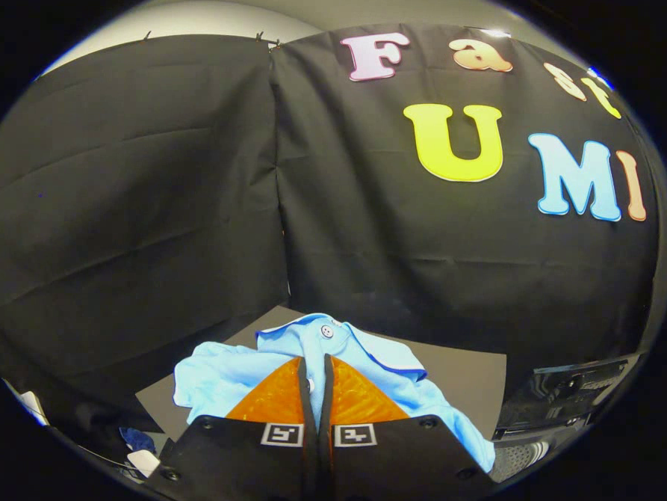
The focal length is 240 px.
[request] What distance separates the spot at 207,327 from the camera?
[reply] 26.9 in
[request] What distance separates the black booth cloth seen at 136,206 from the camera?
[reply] 18.8 in
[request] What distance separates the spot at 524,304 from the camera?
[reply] 24.6 in
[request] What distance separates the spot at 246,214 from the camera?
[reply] 29.5 in
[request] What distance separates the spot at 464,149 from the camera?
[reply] 25.0 in
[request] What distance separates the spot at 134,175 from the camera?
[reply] 17.7 in
